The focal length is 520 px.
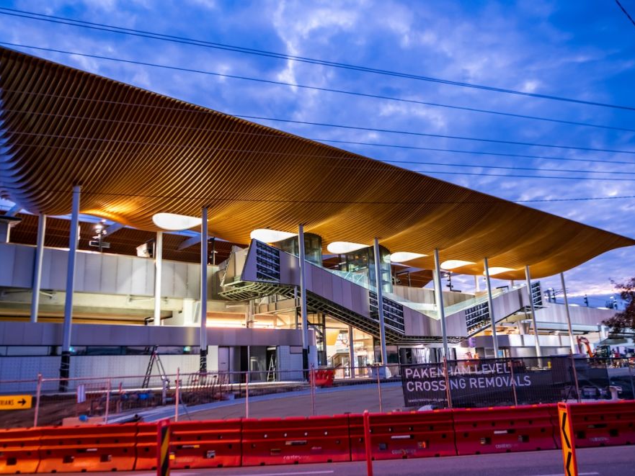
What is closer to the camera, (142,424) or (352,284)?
(142,424)

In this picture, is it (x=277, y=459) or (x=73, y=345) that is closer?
(x=277, y=459)

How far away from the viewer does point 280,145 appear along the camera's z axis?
105 feet

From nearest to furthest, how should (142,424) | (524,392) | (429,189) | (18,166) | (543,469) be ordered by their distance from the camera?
1. (543,469)
2. (142,424)
3. (524,392)
4. (18,166)
5. (429,189)

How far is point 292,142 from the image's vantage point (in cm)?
3217

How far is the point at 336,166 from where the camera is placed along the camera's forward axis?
1378 inches

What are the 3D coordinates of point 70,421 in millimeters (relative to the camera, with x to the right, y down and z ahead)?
(-8104, 6026, 17088)

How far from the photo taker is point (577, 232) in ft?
184

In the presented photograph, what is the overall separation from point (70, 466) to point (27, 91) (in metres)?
20.3

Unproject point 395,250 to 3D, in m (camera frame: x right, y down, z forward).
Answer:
(7.89, 1.32, 53.34)

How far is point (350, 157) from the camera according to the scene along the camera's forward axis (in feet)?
114

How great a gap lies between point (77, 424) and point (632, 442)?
15.7 metres

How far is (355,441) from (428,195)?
32.2 meters

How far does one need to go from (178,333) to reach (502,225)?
31.5 m

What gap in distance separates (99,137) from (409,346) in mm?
37069

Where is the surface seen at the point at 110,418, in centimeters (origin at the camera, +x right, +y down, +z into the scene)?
(-740, 644, 1866)

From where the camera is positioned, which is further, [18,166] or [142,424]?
[18,166]

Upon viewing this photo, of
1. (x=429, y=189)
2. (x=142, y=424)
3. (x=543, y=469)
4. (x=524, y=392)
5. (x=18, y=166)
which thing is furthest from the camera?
(x=429, y=189)

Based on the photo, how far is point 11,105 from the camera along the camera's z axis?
84.8 ft

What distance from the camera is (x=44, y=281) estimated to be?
3809cm

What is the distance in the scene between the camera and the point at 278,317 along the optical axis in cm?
4767

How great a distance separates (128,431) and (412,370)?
28.3 ft

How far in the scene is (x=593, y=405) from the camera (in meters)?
11.9
